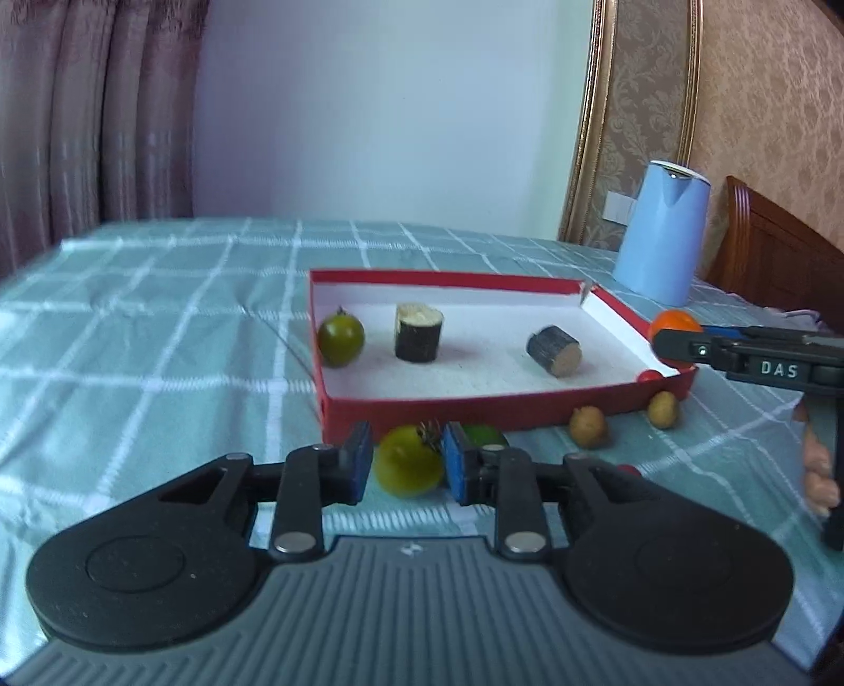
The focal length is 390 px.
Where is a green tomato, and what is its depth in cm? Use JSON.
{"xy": [341, 336], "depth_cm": 26.2}
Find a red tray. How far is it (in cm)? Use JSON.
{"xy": [481, 377], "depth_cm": 28.8}
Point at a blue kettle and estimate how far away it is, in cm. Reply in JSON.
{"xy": [660, 246], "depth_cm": 54.2}
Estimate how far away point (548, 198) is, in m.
1.144
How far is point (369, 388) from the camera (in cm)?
25.7
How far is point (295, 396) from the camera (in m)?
0.241
